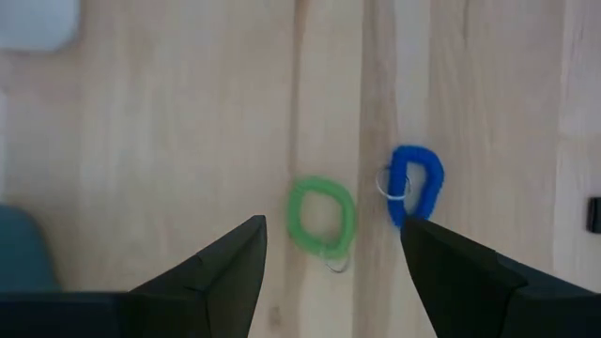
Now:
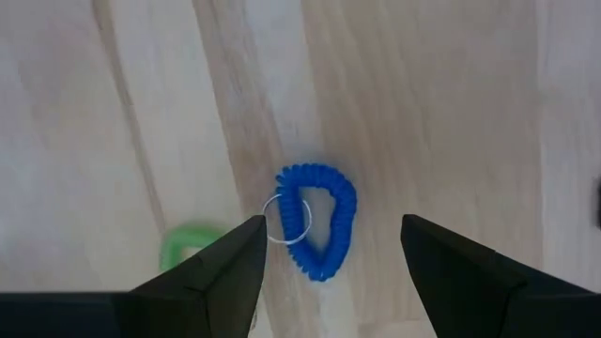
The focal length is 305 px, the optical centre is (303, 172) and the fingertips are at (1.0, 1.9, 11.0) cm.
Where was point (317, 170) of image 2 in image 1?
[421, 152]
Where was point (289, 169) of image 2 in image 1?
[402, 148]
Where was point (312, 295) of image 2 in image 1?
[394, 247]
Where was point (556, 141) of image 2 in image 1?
[565, 168]
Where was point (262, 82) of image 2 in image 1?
[394, 87]
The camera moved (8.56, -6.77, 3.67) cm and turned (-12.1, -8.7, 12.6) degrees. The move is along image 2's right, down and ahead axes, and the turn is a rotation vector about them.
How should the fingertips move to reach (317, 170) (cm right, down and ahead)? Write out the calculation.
Match in image 1: (421, 152)
Lens distortion: small
With the camera's turn undone = (421, 152) rotated by (12.1, 8.7, -12.6) degrees = (469, 47)
Shift in x = 469 - 317 = 152 px
Pixels from centre = 469 - 303 = 166 px
Depth = (focal length * move right - pixels from centre * move ahead) / shift = (305 * 8.56 - 166 * 3.67) / 152 = (2610.8 - 609.22) / 152 = 2001.58 / 152 = 13.2 cm
Right of the camera = (x - centre x) * depth / focal length = (317 - 303) * 13.2 / 305 = 0.6 cm
Down from the camera = (y - centre y) * depth / focal length = (170 - 172) * 13.2 / 305 = -0.1 cm
From the fingertips = (right, down, depth) - fingertips = (0.6, -0.1, 13.2) - (1.0, 1.9, 11.0) = (-0.4, -2.0, 2.2) cm
Would the fingertips close on that exact spot? no
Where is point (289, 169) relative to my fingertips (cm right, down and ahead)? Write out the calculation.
Match in image 1: (402, 148)
Lens distortion: small
With the camera's turn undone = (402, 148) rotated by (12.1, 8.7, -12.6) degrees = (446, 48)
Shift in x = 446 - 289 = 157 px
Pixels from centre = 446 - 303 = 143 px
Depth = (focal length * move right - pixels from centre * move ahead) / shift = (305 * 8.56 - 143 * 3.67) / 157 = (2610.8 - 524.81) / 157 = 2085.99 / 157 = 13.3 cm
Right of the camera = (x - centre x) * depth / focal length = (289 - 303) * 13.3 / 305 = -0.6 cm
Down from the camera = (y - centre y) * depth / focal length = (169 - 172) * 13.3 / 305 = -0.1 cm
From the fingertips = (right, down, depth) - fingertips = (-0.6, -0.1, 13.3) - (1.0, 1.9, 11.0) = (-1.6, -2.0, 2.3) cm
Would the fingertips close on that exact spot? no
